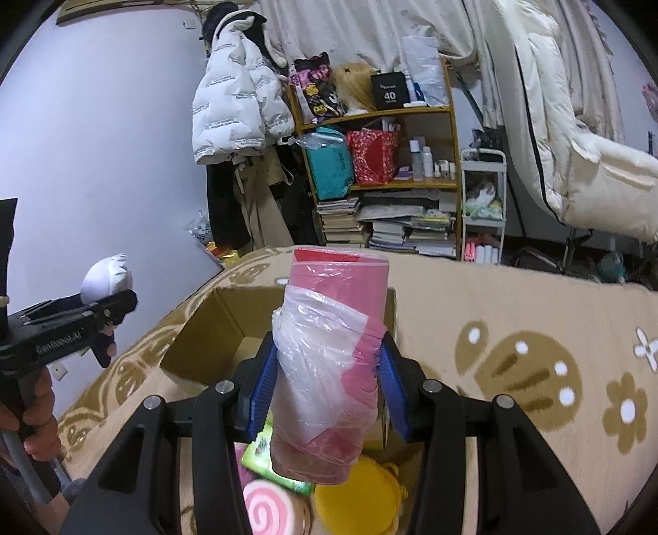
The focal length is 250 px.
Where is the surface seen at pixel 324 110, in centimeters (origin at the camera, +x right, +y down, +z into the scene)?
(-1.6, -71.8, 96.1)

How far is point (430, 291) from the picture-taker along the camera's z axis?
0.418 metres

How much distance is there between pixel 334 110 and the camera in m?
0.970

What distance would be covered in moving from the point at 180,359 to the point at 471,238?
1218mm

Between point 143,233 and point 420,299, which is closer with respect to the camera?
point 420,299

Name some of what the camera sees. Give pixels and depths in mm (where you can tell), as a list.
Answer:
- beige patterned carpet (535, 329): 277 mm
- green packet (263, 453): 190 mm
- pink swirl cushion (272, 510)
- yellow plush (362, 498)

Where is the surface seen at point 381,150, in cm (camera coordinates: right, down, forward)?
(22.1, -51.4, 96.1)

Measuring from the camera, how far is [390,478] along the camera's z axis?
16.8 cm

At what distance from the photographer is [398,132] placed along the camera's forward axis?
976 mm

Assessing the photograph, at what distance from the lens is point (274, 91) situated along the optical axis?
0.865 meters

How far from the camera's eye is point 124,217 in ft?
2.966

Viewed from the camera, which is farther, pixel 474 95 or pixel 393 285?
pixel 474 95

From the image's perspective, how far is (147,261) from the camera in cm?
103.8

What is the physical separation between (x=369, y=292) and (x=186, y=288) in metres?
1.407

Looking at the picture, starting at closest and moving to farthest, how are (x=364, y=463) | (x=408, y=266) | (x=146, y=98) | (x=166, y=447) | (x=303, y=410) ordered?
(x=166, y=447), (x=303, y=410), (x=364, y=463), (x=408, y=266), (x=146, y=98)

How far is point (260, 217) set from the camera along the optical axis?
123.2 cm

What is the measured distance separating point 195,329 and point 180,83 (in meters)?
1.459

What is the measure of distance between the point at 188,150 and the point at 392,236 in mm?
1170
